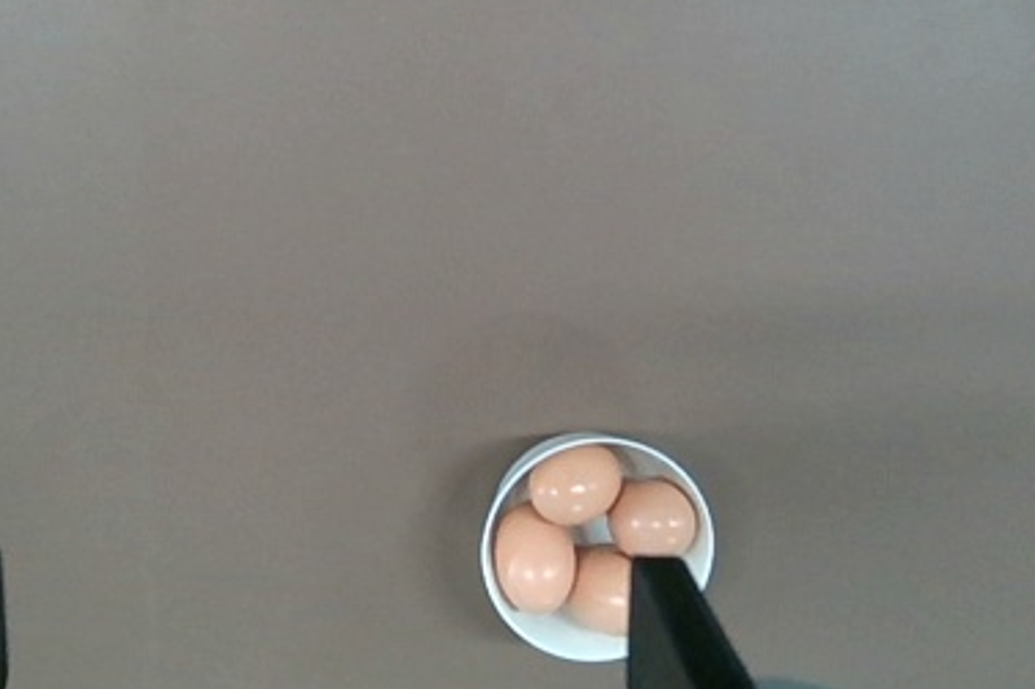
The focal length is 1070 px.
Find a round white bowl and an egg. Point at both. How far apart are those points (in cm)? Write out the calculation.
Round white bowl: at (550, 632), depth ≈ 53.7 cm
Egg: at (533, 550), depth ≈ 53.2 cm
Difference in the image plane ≈ 4.5 cm
Depth difference = 53.7 - 53.2 = 0.5 cm
Distance = sqrt(difference in the image plane^2 + depth difference^2) = sqrt(4.5^2 + 0.5^2) = 4.5 cm
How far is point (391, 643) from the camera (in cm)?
58.4
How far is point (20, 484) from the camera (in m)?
0.57
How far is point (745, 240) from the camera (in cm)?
56.5
